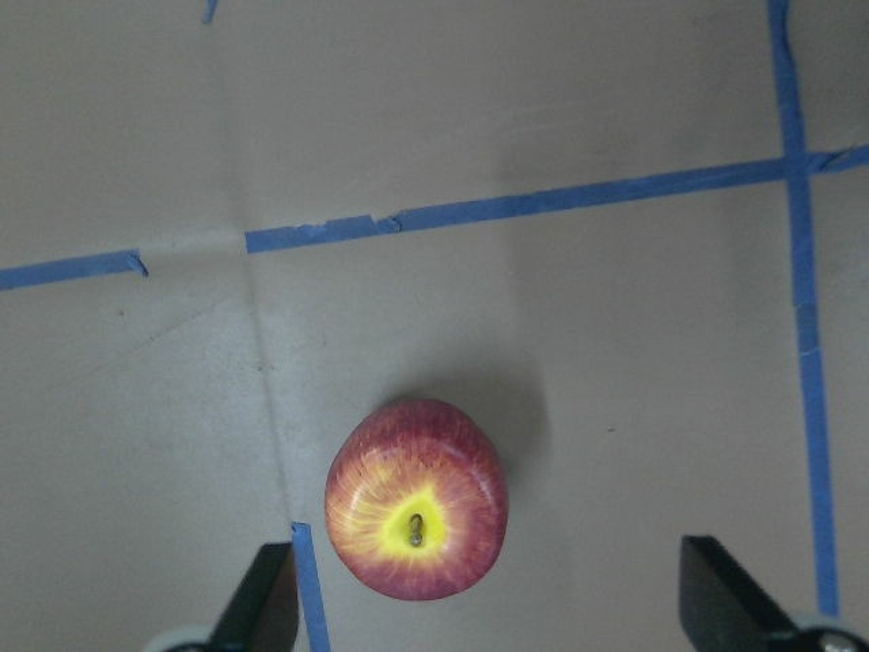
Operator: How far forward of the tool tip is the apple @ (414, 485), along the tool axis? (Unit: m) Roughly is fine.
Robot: 0.08 meters along the approach axis.
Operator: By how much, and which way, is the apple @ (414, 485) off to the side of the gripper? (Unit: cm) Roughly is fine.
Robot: 2 centimeters to the left, roughly.
